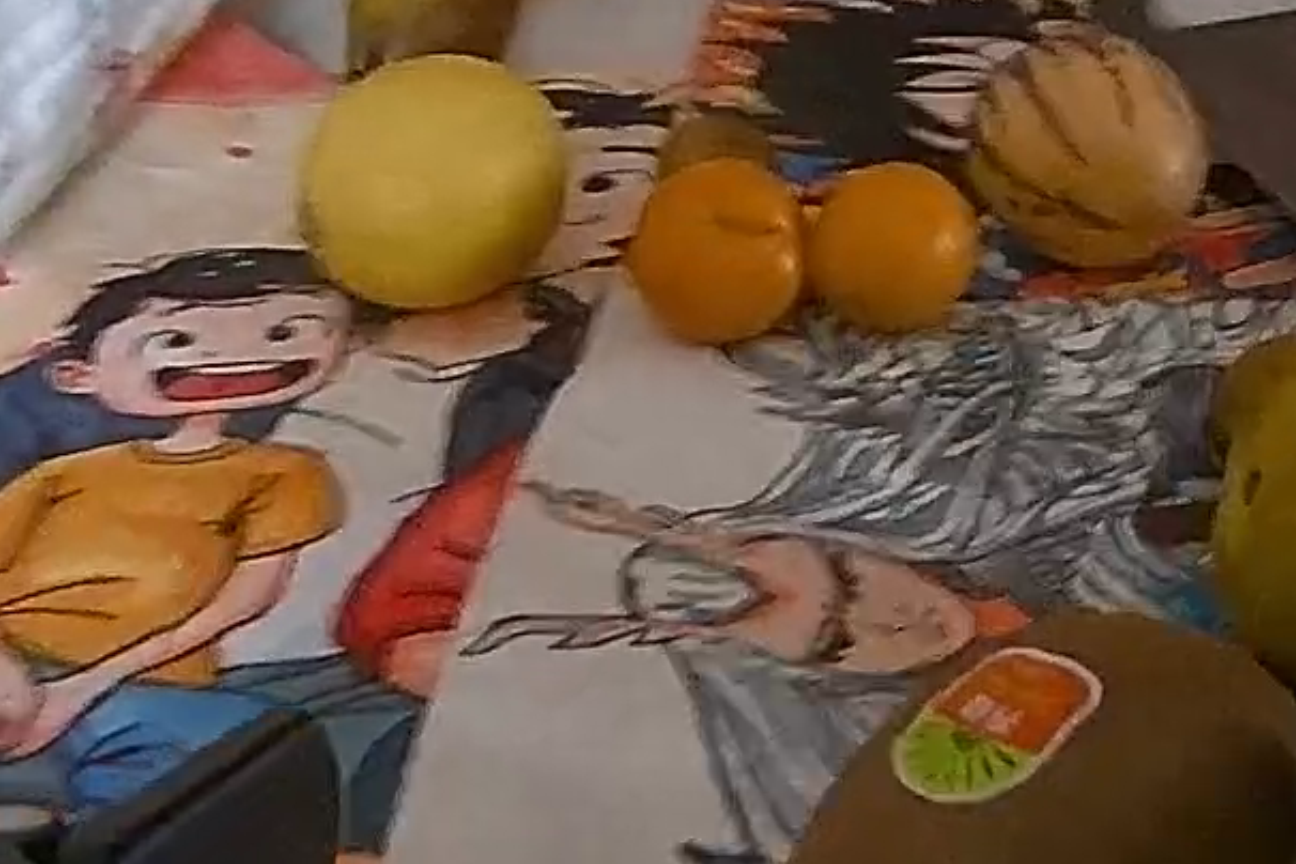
Horizontal centring requires the striped melon at <1087, 146> to move toward the left.
Moving the lemon at <435, 180> over to the striped melon at <1087, 146> requires a horizontal shift in the frame to the right.
